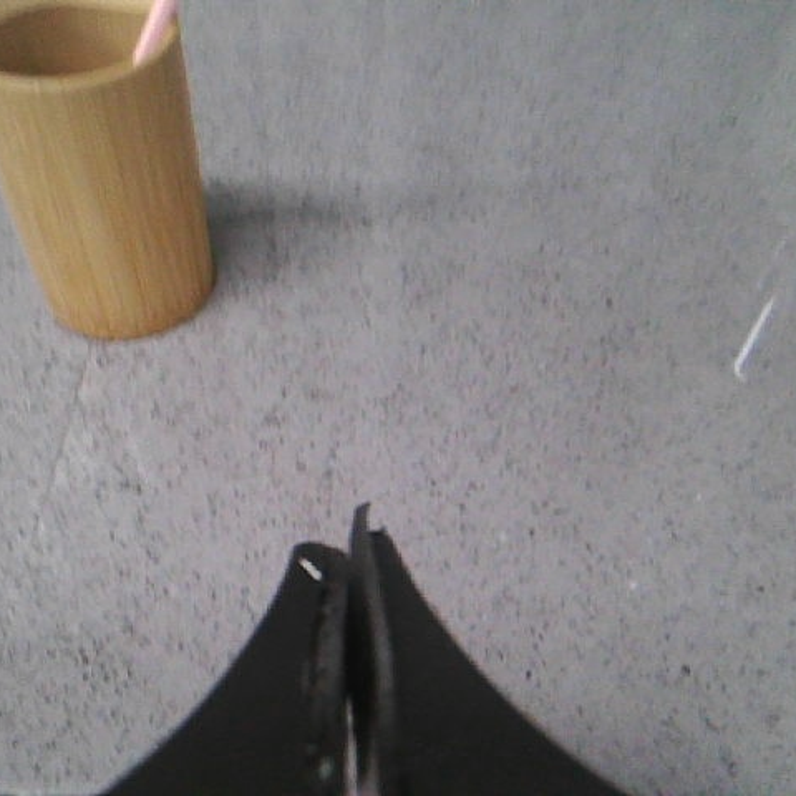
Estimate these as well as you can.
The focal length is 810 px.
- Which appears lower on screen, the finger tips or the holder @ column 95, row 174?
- The finger tips.
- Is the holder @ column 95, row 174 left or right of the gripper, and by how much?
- 90mm to the left.
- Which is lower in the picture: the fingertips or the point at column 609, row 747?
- The point at column 609, row 747.
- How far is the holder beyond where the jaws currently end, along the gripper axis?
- 206mm.
